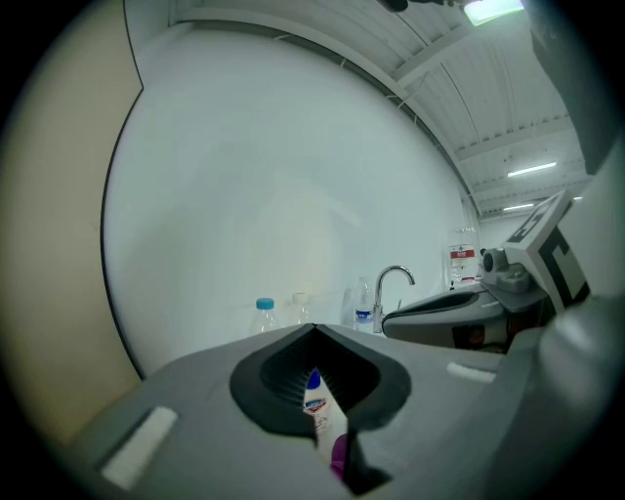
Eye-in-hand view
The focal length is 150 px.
Query: What depth would a depth sensor at the camera report for the surface at (371, 328) (cm)? Tell me briefly.
Result: I'd estimate 47.8 cm.
Query: Which lies at a shorter distance from the camera: the surface at (224, 179) or the surface at (429, 162)? Tell me briefly.
Result: The surface at (224, 179) is closer to the camera.
Query: In terms of depth, which comes first from the camera: the surface at (422, 199) or the surface at (249, 124)? Tell me briefly.
Result: The surface at (249, 124) is nearer.
Query: does the surface at (225, 234) exceed 17 cm in distance from the camera
True or false?
Result: true
Query: What's the distance from my viewpoint to the surface at (430, 287) (cm)? Tell me briefly.
Result: Its depth is about 91.4 cm.
Query: how far the surface at (429, 162) from the surface at (430, 287)
Answer in cm. Tell me briefly.
Result: About 134.7 cm, straight-line.
